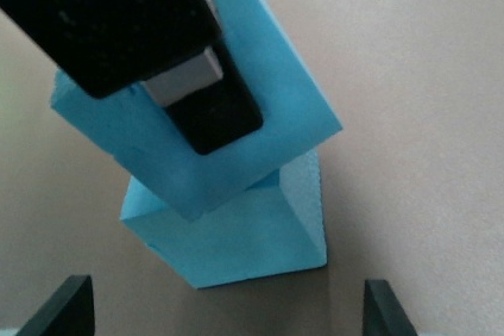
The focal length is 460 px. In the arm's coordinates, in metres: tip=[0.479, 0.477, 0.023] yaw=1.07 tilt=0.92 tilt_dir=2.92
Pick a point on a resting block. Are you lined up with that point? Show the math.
Resting block: at (266, 232)
Where the gripper would land if lowered vertically: (264, 319)
Gap right in the picture ≈ 0.014 m
Gap up in the picture ≈ 0.019 m
Picture right, in the arm's axes = (cos(yaw), sin(yaw)) = (cos(1.07), sin(1.07)) = (0.480, 0.877)
Picture up, in the arm's axes = (-sin(yaw), cos(yaw)) = (-0.877, 0.480)
Move = gap right × picture right + gap up × picture up = 0.014 × (0.480, 0.877) + 0.019 × (-0.877, 0.480) = (-0.010, 0.021) m
New position = tip + move = (0.479, 0.477) + (-0.010, 0.021) = (0.469, 0.498) m
Length of the move = √((-0.010)² + 0.021²) = 0.023 m
Lined up (within 0.02 m)? 0.023 ≥ 0.02, so no
